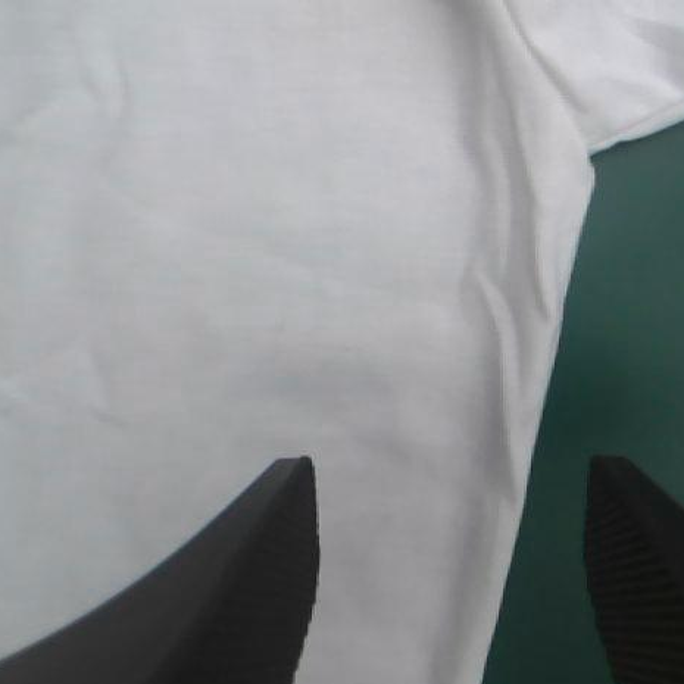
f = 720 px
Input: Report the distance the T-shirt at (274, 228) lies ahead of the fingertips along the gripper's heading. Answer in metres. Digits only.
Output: 0.070
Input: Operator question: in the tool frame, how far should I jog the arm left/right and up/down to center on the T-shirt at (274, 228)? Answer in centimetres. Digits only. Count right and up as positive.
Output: [-4.1, 3.1]
